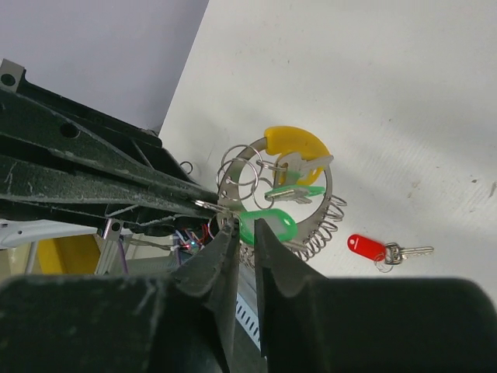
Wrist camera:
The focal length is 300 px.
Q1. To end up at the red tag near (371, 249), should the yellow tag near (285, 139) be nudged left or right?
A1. right

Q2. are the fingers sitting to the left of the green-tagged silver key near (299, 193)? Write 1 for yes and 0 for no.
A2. 1

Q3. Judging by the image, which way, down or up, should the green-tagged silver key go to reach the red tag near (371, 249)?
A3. down

